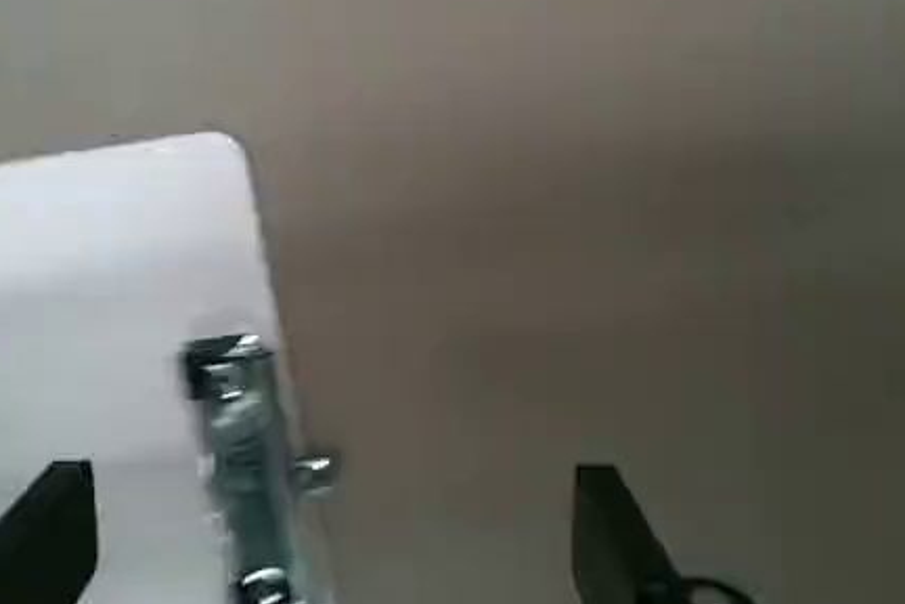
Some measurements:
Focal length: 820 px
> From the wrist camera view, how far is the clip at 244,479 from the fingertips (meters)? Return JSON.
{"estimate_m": 0.112}
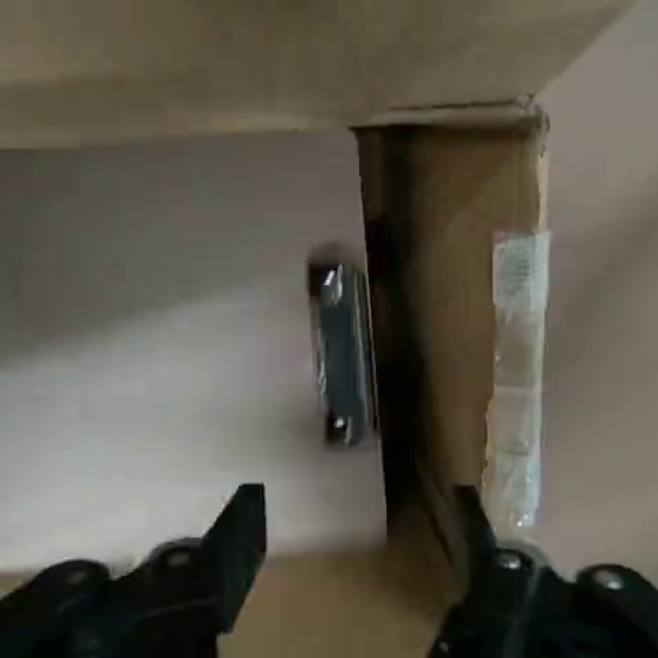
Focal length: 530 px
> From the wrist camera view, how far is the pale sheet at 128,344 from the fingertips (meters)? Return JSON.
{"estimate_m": 0.154}
